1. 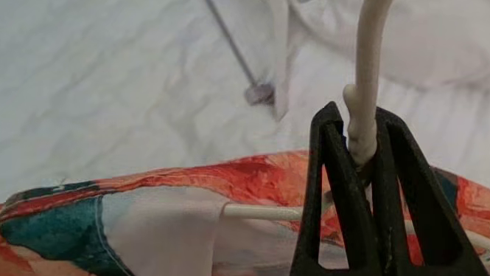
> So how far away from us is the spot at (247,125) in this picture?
32.9 inches
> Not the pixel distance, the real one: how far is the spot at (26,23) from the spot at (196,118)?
13.7 inches
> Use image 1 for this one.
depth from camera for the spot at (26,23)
35.7 inches
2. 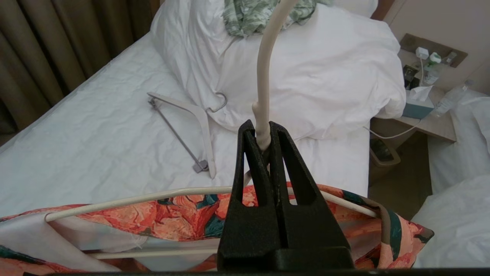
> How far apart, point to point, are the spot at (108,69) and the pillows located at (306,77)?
32.8 inches
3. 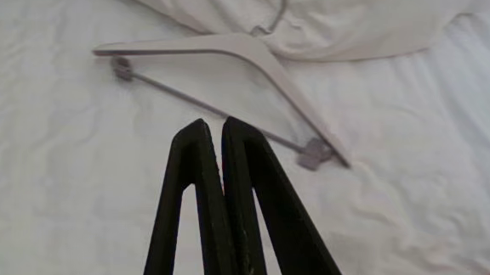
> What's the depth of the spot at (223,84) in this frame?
36.0 inches
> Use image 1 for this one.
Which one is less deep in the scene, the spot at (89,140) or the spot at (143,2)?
the spot at (89,140)
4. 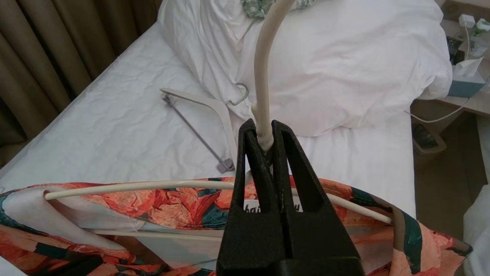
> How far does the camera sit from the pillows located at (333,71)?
32.3 inches
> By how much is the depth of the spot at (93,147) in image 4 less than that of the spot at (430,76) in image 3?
5.9 inches
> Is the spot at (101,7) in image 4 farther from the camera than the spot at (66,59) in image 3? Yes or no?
yes
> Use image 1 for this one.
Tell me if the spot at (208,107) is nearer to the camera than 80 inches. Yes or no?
yes
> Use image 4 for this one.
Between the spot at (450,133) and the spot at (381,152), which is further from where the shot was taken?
the spot at (450,133)
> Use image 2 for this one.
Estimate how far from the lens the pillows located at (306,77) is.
33.9 inches
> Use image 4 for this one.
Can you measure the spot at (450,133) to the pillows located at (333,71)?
44.8 inches
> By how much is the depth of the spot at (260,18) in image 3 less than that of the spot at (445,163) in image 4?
25.3 inches
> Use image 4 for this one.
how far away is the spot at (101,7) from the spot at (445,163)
89.1 inches
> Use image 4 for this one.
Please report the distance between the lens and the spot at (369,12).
33.0 inches
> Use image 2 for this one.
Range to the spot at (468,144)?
47.6 inches
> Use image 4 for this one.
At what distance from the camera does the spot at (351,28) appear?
32.3 inches
